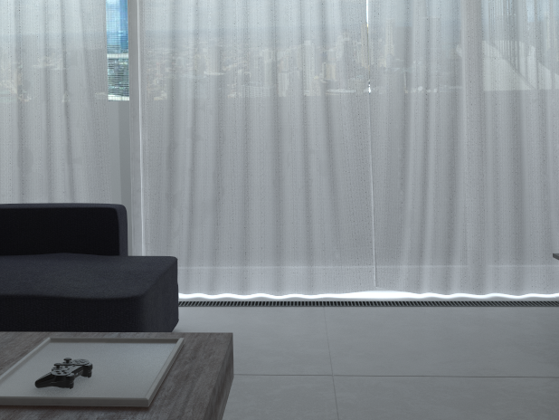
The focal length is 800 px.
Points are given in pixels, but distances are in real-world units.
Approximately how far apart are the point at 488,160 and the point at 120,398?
9.42ft

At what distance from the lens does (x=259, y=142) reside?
12.9 feet

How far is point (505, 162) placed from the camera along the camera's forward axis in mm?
3873

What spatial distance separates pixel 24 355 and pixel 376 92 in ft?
8.38

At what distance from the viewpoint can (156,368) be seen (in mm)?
1544

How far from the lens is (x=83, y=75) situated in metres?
3.95

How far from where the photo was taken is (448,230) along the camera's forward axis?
12.7 feet

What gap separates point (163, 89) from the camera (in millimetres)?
3910

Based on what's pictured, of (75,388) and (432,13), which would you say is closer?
(75,388)

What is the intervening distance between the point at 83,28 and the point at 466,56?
188 cm

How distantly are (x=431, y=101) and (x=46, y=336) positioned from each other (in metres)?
2.52

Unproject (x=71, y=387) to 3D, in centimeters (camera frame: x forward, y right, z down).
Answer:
(142, -37, 31)

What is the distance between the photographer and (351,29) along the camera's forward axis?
3832mm

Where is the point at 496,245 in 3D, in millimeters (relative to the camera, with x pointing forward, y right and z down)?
(3939, 1026, 162)

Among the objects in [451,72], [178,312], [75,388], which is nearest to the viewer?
[75,388]

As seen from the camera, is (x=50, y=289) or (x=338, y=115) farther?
(x=338, y=115)

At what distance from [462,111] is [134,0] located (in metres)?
1.72

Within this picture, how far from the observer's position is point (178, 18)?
3798 millimetres

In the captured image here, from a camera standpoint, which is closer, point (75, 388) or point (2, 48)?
point (75, 388)

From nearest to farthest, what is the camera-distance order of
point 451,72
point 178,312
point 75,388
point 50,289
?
point 75,388
point 50,289
point 178,312
point 451,72

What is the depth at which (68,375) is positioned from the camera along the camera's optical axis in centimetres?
142

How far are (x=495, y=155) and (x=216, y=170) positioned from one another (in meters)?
1.33

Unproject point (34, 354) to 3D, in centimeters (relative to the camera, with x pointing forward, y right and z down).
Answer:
(164, -50, 29)
